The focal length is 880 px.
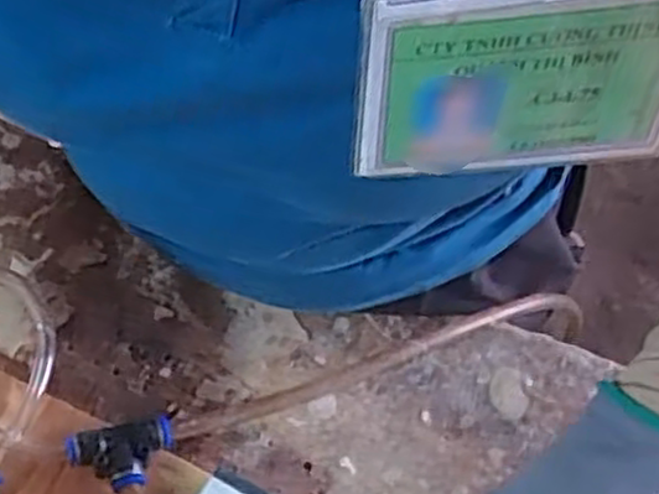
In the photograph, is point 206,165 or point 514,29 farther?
point 206,165

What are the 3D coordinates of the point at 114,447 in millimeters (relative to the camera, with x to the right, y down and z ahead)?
(-111, 104, 440)

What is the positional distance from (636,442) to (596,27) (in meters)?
0.14

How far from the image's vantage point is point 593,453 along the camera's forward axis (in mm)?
308

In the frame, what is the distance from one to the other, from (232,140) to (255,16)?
0.04 metres

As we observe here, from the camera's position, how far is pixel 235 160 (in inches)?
12.00

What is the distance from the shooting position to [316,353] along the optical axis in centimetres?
52.6

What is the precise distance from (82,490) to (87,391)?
2.91 inches

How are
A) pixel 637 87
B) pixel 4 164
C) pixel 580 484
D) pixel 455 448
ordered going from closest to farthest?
pixel 637 87 → pixel 580 484 → pixel 455 448 → pixel 4 164

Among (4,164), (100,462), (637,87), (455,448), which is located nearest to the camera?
(637,87)

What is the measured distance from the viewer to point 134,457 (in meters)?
0.44

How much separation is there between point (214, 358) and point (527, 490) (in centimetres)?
25.4

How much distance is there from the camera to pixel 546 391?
20.47 inches

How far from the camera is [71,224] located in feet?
1.89

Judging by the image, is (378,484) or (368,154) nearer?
(368,154)

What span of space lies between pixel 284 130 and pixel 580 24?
9.6 cm

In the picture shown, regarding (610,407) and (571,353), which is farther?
(571,353)

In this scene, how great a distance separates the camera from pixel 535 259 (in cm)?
57.6

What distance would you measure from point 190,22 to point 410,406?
299 mm

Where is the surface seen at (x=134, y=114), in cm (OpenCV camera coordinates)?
(-6.6, -4.5, 29.8)

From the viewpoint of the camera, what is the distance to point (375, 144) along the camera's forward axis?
0.28m

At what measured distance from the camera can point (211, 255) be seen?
18.30 inches

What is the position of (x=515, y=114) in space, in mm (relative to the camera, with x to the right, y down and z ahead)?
(56, -40, 276)
